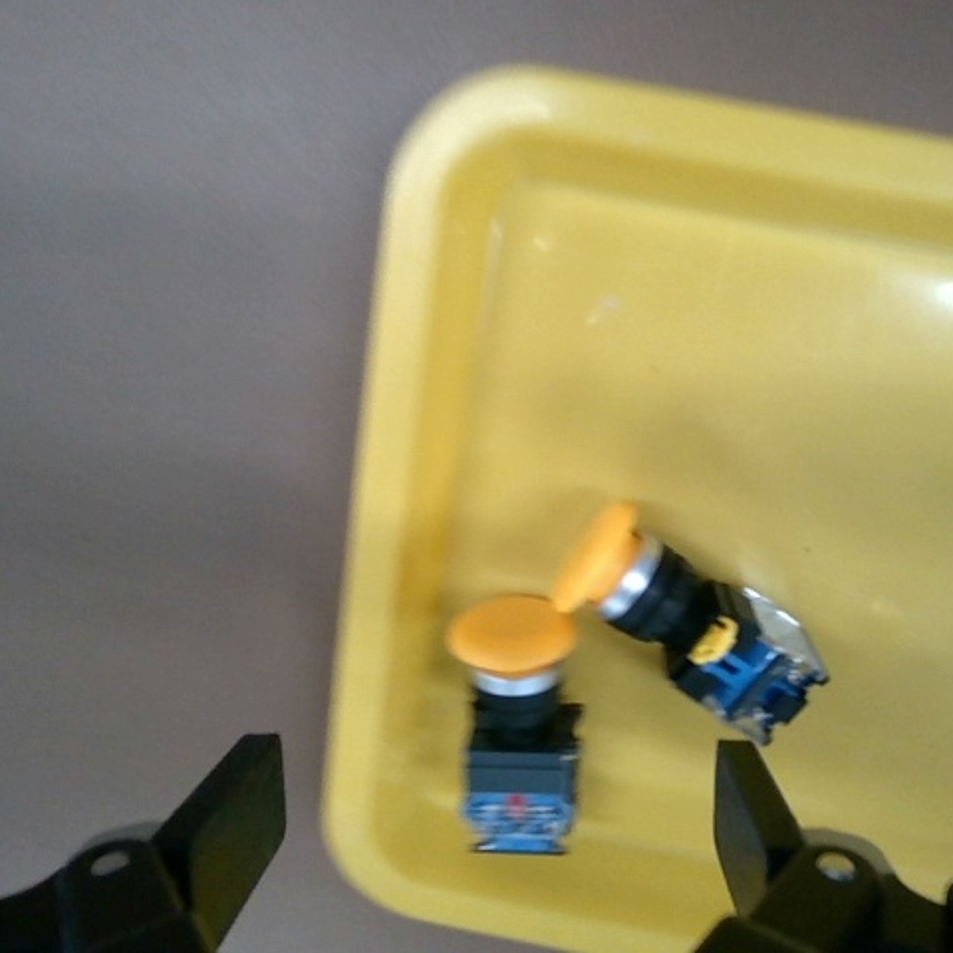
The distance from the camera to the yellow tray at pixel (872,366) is 22.7 cm.
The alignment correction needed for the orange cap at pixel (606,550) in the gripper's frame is 2.6 cm to the right and 3.2 cm up.
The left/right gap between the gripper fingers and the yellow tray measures 10.5 cm to the right.
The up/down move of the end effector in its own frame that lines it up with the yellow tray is 8.5 cm up.
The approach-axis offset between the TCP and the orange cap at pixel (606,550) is 6.2 cm.
